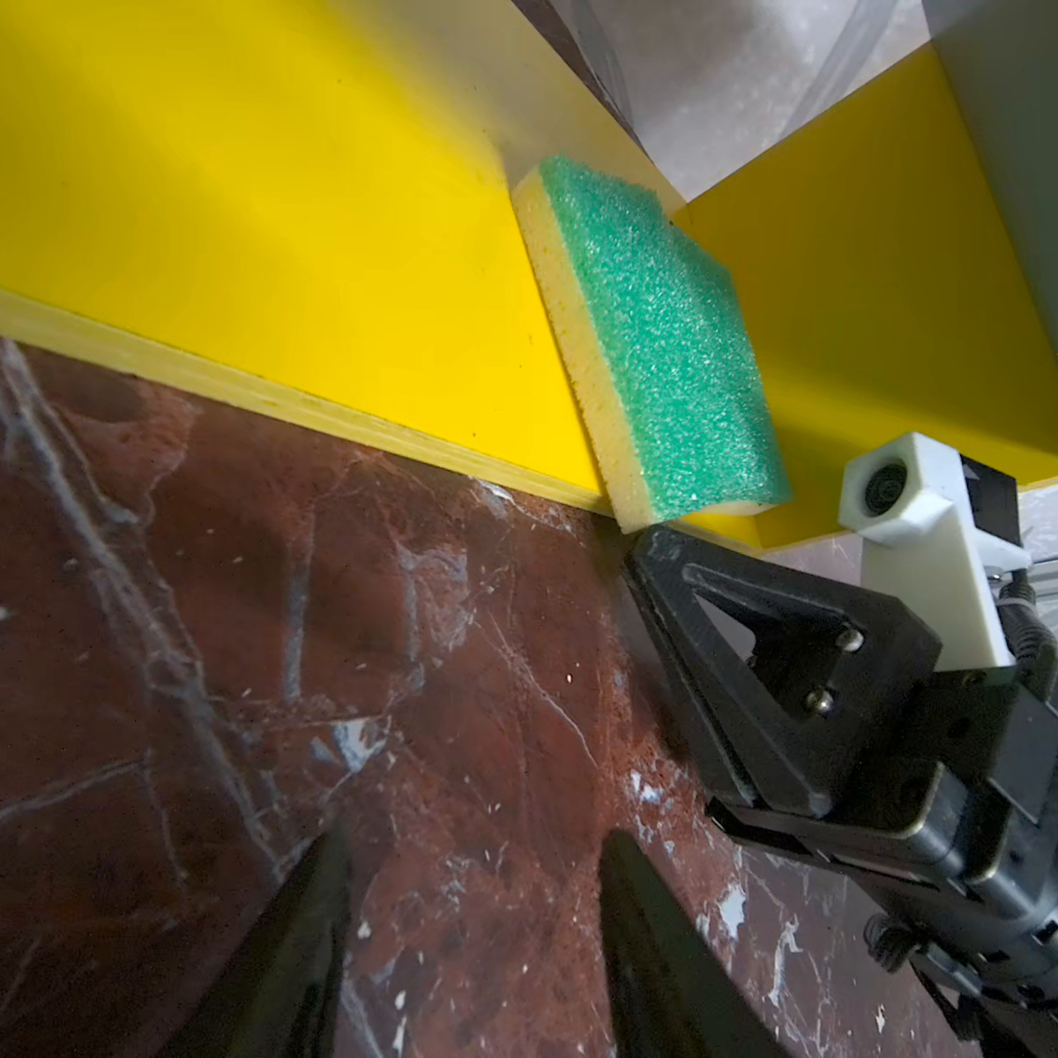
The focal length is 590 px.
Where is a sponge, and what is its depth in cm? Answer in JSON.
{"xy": [644, 314], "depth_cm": 19.6}
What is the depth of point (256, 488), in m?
0.12
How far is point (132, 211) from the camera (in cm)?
10.6
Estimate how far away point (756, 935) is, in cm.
22.2
